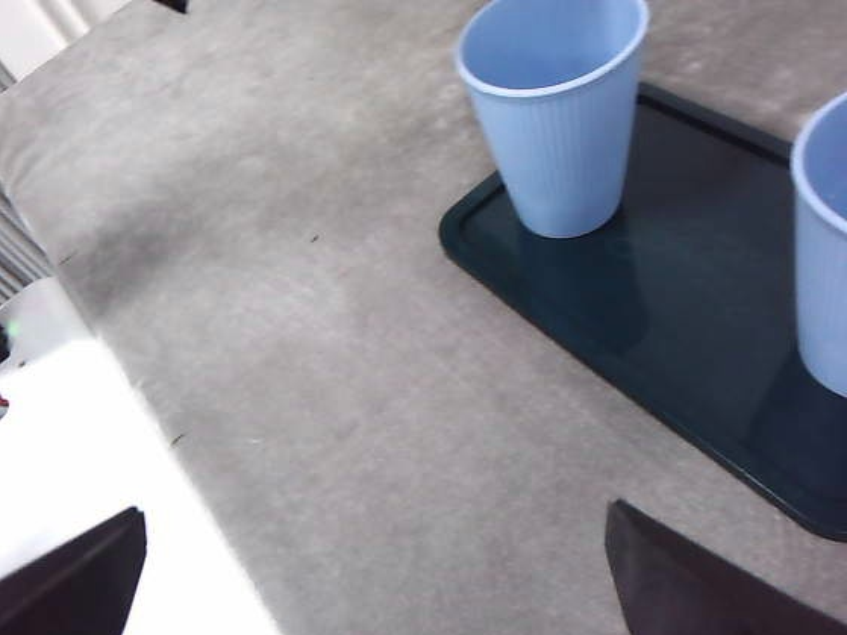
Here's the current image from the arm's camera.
- How far forward, along the gripper's axis, is the tray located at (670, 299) from the tips of the jaws?
- 21.5 cm.
- In the left-right direction, how far is the tray from the fingers?
- Right 14.2 cm.
